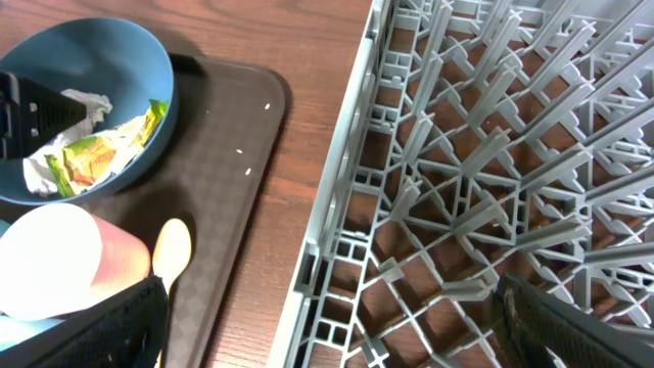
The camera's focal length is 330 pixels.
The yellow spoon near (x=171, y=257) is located 24.2 centimetres from the end effector's fingertips.
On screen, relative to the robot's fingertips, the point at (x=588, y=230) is higher.
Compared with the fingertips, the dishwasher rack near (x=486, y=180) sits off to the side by 14.5 centimetres to the right.
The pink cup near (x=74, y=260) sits 22.0 centimetres from the camera.
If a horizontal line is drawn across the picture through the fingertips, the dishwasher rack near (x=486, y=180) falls above it.
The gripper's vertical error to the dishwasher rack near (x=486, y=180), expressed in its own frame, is 5.0 centimetres down.
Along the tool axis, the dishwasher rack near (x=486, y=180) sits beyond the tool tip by 19.9 centimetres.
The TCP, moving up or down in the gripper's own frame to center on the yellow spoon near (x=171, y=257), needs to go 11.1 centimetres down.
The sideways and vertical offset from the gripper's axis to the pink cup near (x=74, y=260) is 16.8 centimetres to the left and 6.8 centimetres down.
